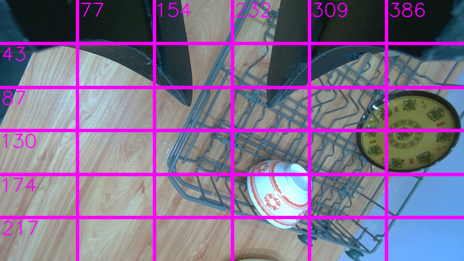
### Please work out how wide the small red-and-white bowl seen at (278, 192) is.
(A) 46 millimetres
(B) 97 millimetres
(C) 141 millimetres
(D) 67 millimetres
B

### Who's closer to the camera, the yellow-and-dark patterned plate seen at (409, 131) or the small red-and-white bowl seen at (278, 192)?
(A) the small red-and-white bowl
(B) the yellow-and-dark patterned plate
A

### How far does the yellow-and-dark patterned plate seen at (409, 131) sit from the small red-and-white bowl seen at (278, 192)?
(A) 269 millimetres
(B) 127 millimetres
A

